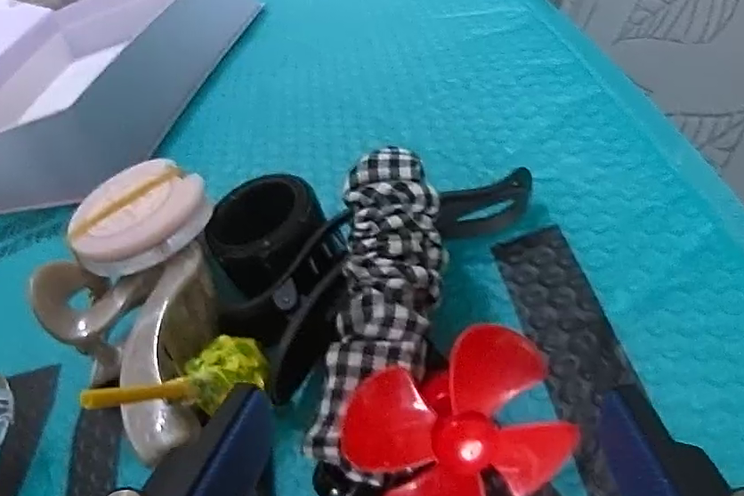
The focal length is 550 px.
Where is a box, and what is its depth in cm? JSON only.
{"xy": [4, 107], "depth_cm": 35.2}
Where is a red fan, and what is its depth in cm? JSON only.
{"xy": [395, 428], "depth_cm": 11.5}
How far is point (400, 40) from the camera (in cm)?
29.9
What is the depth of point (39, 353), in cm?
18.7
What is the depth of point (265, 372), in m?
0.15
